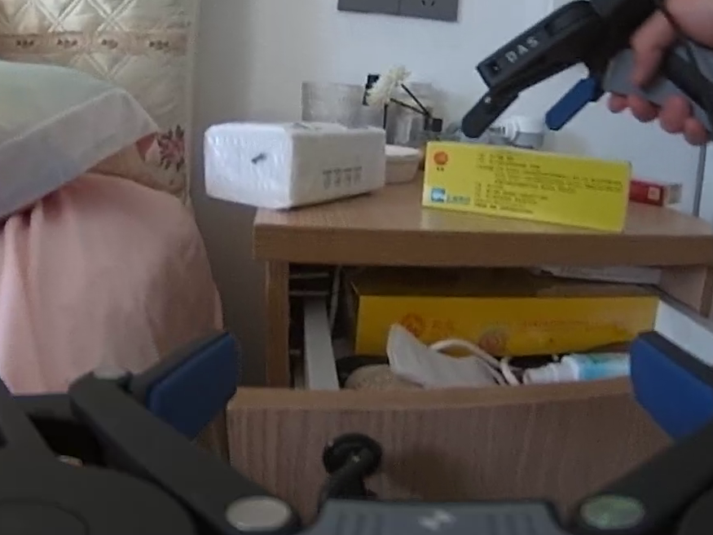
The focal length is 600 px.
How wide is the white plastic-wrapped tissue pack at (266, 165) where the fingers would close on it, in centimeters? 5.8 cm
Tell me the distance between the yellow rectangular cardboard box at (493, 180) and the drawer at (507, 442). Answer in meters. 0.257 m
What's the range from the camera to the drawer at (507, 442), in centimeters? 23.1 cm
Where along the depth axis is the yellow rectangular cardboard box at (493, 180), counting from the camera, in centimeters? 46.2 cm
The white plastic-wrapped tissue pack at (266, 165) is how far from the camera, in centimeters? 41.3 cm
